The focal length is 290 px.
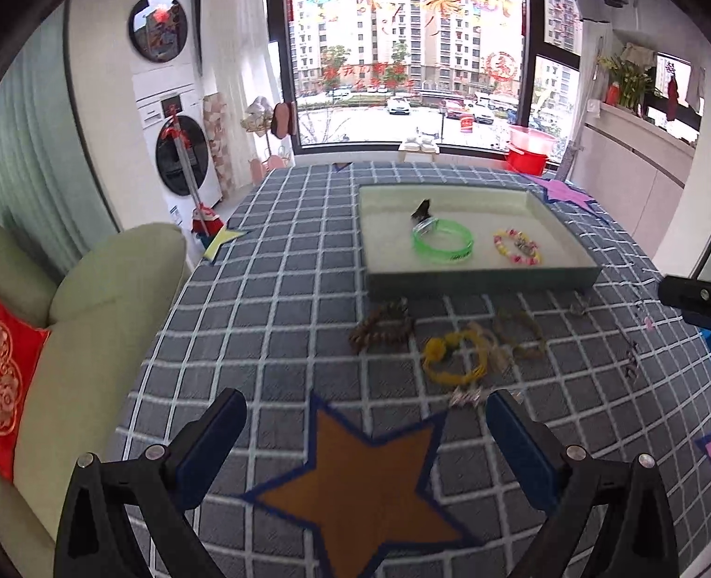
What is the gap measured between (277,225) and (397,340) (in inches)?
10.08

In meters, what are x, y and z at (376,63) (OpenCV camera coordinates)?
(0.125, -1.587, 1.568)

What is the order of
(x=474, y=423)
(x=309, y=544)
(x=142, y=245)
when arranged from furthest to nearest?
(x=142, y=245) → (x=474, y=423) → (x=309, y=544)

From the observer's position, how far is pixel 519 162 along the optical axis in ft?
5.309

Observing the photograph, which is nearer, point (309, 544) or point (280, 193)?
point (309, 544)

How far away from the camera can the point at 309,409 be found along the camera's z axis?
0.654ft

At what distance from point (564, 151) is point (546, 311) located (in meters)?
2.206

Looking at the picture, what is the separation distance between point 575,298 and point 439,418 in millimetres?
225

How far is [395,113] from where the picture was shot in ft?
6.000

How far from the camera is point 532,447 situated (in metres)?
0.064

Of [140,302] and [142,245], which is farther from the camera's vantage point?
[142,245]

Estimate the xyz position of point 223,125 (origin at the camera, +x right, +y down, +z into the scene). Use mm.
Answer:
(-873, -1090, 1543)

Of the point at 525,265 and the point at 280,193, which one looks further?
the point at 280,193

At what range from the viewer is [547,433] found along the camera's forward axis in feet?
0.221

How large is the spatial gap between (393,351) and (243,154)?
1.984 metres

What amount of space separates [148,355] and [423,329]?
0.912 ft

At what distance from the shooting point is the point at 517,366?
0.212m

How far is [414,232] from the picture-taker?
1.078 feet

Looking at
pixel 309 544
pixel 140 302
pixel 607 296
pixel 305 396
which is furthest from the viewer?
pixel 140 302

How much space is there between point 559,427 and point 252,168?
2038 mm

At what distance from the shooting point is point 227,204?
5.815 feet

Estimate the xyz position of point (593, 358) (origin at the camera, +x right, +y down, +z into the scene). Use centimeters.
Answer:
(23.3, 6.3, 20.5)

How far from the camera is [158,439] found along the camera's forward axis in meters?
0.176
